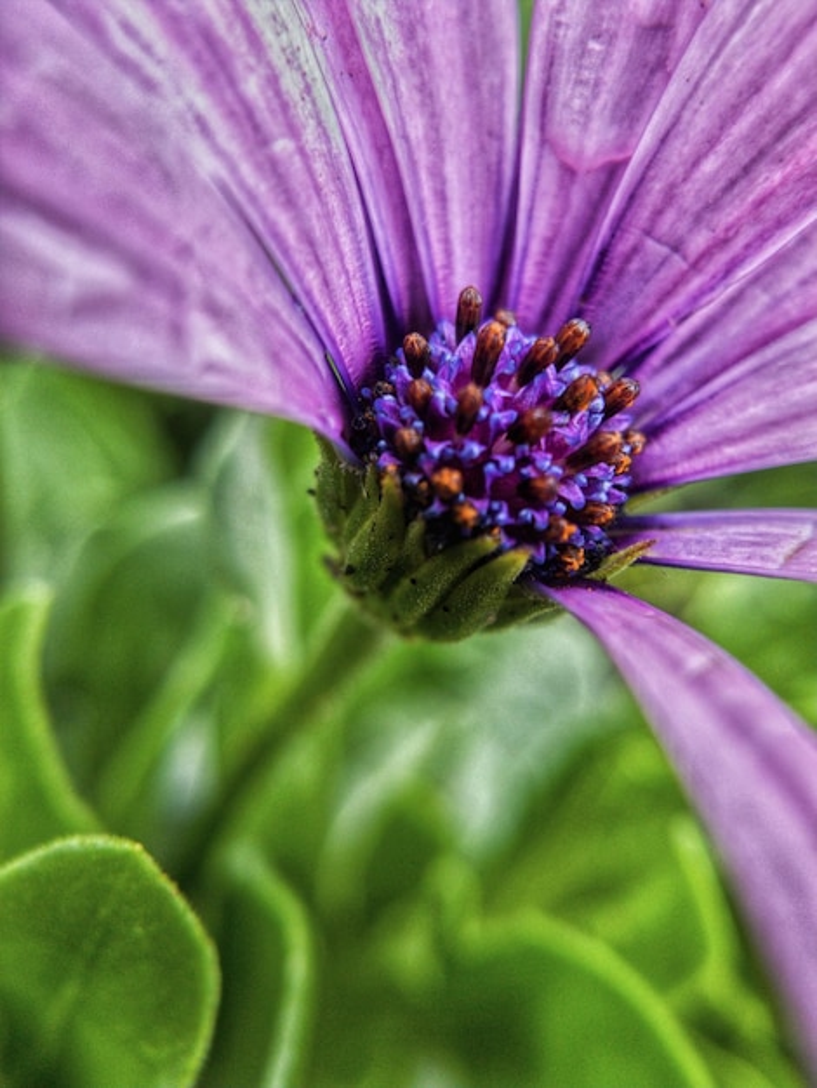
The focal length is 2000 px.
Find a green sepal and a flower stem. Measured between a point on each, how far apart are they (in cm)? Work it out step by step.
Green sepal: pixel (378, 536), depth ≈ 8.6 cm
Flower stem: pixel (278, 732), depth ≈ 9.8 cm
Gap across the image ≈ 1.1 cm
Depth gap = 9.8 - 8.6 = 1.2 cm
Straight-line distance = sqrt(gap across the image^2 + depth gap^2) = sqrt(1.1^2 + 1.2^2) = 1.6 cm
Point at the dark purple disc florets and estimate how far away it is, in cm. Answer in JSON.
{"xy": [506, 438], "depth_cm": 9.4}
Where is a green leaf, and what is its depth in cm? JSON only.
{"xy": [560, 1012], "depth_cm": 10.0}
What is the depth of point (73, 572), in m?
0.12
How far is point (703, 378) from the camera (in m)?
0.10
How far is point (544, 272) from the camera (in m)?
0.10
